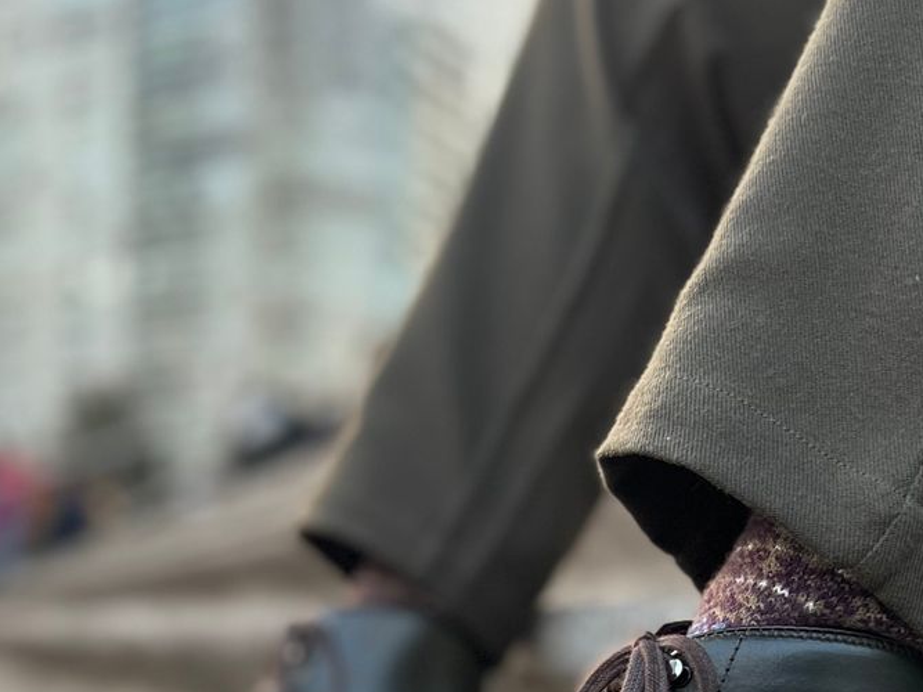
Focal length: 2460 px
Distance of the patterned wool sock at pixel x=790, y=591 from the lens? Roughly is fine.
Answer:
75 cm
